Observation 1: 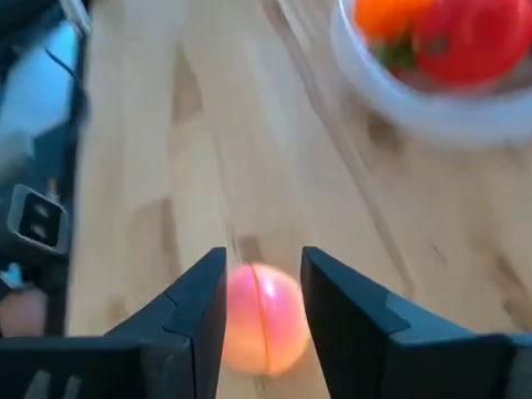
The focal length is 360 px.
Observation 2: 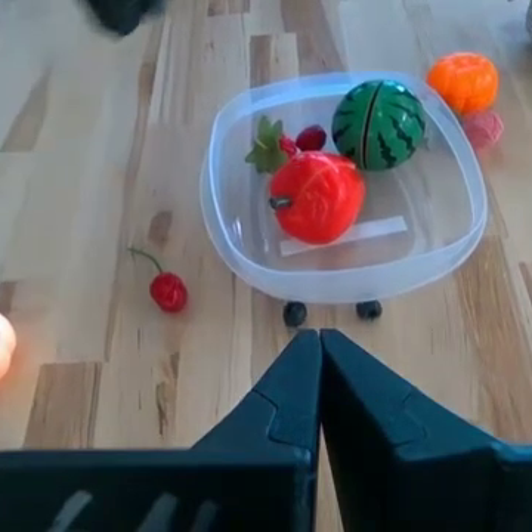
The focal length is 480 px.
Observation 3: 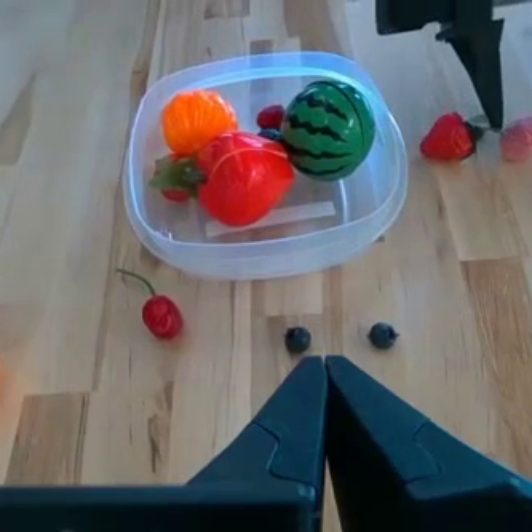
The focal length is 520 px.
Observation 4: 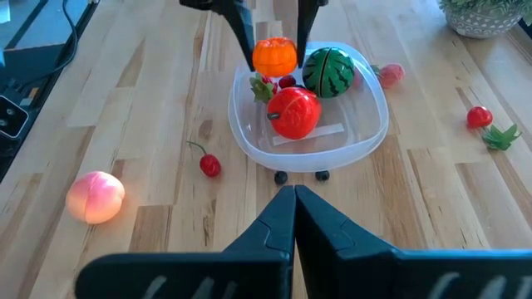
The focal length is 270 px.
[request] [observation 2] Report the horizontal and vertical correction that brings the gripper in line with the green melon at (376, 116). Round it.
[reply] 5 cm to the right; 4 cm up
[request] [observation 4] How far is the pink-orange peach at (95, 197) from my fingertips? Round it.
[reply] roughly 25 cm
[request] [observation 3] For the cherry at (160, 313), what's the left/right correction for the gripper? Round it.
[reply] 8 cm to the left
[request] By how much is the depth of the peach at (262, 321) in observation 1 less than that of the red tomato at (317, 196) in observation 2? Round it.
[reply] 14 cm
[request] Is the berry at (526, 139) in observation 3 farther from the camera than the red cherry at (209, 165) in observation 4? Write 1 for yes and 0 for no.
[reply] 1
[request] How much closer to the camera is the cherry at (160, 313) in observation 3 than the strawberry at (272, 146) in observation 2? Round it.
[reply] 5 cm
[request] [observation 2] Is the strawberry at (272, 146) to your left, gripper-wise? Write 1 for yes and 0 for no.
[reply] 1
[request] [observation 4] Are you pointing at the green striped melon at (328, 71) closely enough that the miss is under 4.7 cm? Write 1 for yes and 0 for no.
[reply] 0
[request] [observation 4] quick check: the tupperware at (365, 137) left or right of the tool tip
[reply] right
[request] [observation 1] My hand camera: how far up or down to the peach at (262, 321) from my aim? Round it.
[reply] 5 cm down
